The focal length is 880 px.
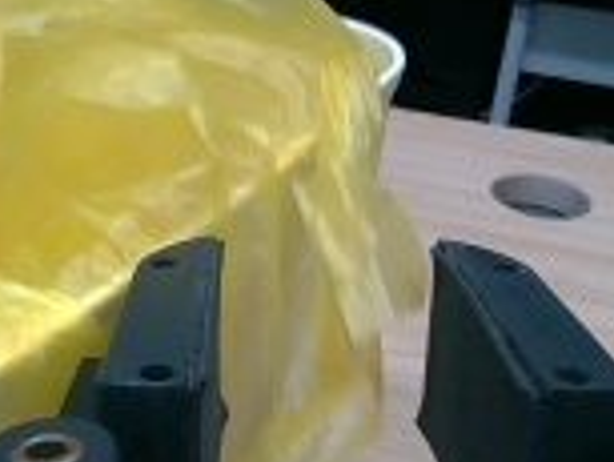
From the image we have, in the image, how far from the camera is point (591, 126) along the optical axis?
210.3 centimetres

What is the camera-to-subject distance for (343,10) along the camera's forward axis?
2.15 m

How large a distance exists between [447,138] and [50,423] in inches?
18.03

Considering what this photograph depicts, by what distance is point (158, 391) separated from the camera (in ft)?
0.24

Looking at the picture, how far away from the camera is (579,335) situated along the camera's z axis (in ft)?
0.27

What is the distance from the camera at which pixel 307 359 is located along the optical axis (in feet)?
0.50

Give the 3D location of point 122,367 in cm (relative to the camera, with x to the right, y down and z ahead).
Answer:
(-1.6, 1.2, 7.5)

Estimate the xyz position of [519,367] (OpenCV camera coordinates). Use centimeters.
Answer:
(1.9, 1.2, 7.9)

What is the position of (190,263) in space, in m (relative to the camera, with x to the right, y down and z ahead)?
(-0.013, 0.004, 0.097)

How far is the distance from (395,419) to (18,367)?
0.22 m

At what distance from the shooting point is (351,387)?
0.16 m

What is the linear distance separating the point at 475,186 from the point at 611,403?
15.38 inches

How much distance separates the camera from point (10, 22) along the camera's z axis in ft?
0.60

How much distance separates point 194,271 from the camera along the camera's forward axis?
95 mm

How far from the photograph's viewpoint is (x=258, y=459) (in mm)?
136
